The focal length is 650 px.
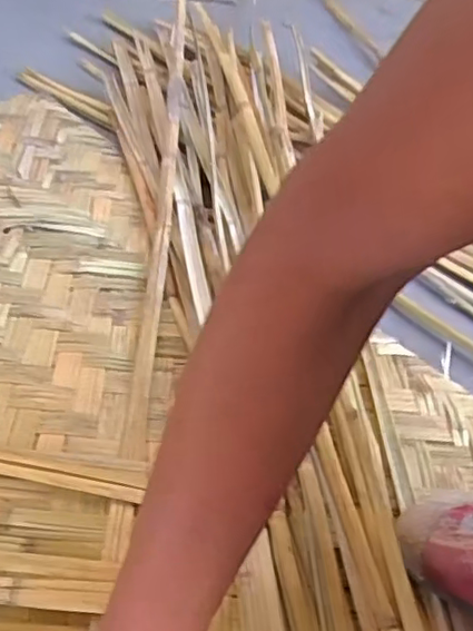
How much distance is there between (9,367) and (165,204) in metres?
0.269

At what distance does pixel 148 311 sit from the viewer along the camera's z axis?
645 mm

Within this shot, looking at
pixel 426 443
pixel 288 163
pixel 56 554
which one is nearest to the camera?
pixel 56 554

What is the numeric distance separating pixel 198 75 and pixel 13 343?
1.915 feet

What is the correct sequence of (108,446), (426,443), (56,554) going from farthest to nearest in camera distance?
(426,443)
(108,446)
(56,554)

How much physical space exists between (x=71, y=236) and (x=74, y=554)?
0.383 metres

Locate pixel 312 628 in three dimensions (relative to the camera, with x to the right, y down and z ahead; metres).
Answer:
(0.050, 0.207, 0.413)

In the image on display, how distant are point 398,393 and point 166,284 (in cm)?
24.8

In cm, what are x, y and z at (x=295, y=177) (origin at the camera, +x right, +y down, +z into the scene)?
(2.2, -5.3, 28.6)

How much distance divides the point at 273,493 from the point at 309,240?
4.30 inches

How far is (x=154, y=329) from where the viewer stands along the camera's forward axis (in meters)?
0.630

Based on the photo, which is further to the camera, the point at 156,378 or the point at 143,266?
the point at 143,266

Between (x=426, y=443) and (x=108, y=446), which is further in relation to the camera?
(x=426, y=443)

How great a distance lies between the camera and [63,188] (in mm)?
785

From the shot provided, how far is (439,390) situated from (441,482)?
0.100 metres

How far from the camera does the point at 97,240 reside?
725mm

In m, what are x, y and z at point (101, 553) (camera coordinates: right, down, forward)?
(-0.099, 0.176, 0.453)

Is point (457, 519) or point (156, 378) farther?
point (156, 378)

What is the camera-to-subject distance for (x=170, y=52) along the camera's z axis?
0.945 meters

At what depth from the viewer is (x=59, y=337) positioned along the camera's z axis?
0.613m

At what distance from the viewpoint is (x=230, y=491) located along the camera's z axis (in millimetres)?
276

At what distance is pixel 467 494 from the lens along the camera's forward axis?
0.556m

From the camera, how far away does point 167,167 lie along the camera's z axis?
0.774 metres
